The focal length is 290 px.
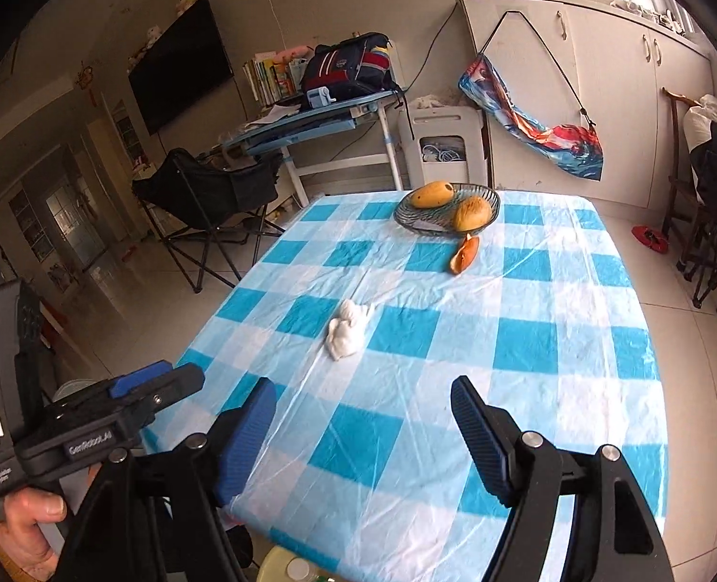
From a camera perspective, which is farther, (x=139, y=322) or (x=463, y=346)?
(x=139, y=322)

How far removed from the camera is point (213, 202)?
0.96 meters

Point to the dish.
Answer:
[446, 210]

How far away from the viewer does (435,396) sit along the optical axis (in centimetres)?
20.1

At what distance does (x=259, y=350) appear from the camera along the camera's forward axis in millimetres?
287

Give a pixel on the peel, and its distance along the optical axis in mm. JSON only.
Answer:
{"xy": [466, 255], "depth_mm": 296}

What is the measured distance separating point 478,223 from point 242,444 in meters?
0.34

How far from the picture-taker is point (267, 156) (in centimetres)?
148.0

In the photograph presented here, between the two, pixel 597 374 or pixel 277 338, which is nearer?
pixel 597 374

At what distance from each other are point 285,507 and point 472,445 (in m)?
0.15

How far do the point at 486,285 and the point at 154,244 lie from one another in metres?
3.14

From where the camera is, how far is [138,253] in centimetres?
250.4

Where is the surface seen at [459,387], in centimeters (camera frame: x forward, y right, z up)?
(10.1, 3.8, -3.6)

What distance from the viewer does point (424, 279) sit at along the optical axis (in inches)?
11.97

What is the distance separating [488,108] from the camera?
34.30 inches

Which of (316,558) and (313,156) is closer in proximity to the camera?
(316,558)

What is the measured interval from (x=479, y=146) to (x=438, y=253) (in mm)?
986

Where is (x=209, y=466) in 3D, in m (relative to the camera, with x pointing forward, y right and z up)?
(0.060, -0.040, -0.046)

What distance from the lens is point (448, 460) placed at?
160 mm
